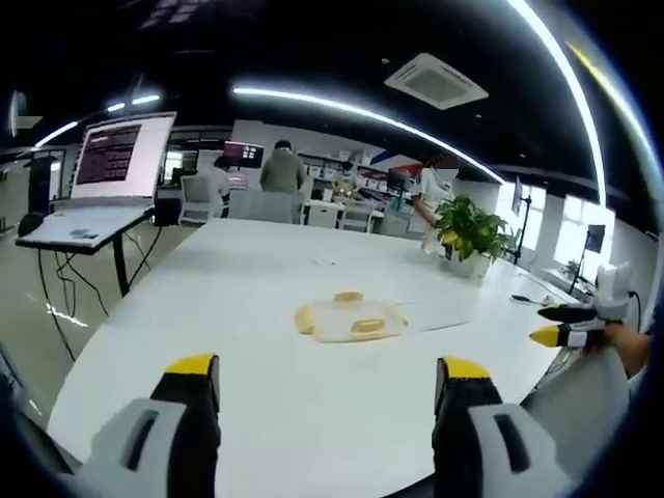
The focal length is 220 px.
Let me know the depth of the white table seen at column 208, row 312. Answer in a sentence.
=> Measured from the camera, the white table seen at column 208, row 312 is 32.8 centimetres away.
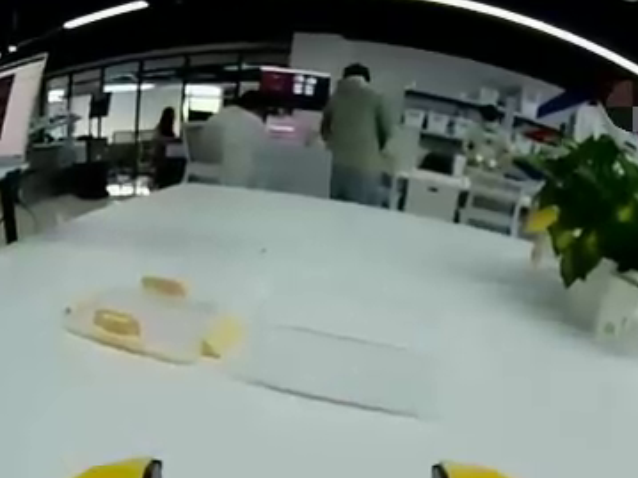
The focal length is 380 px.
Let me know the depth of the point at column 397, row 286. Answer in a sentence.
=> Measured from the camera, the point at column 397, row 286 is 57.9 centimetres away.
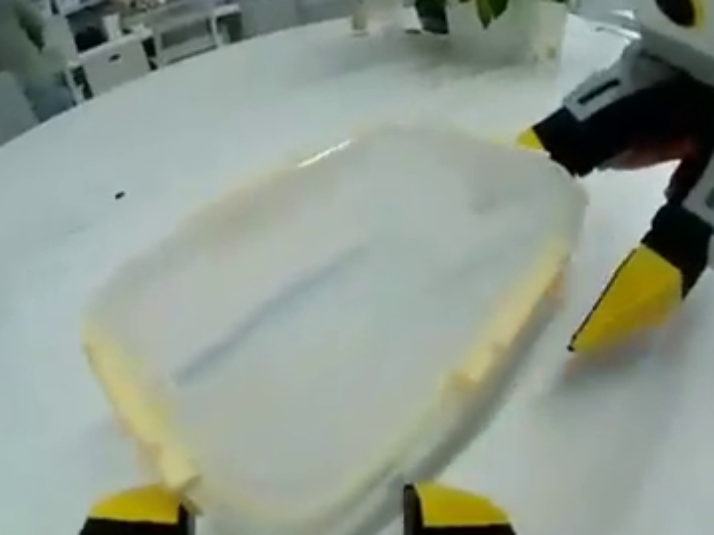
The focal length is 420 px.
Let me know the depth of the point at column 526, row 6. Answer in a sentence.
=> Measured from the camera, the point at column 526, row 6 is 48.4 centimetres away.
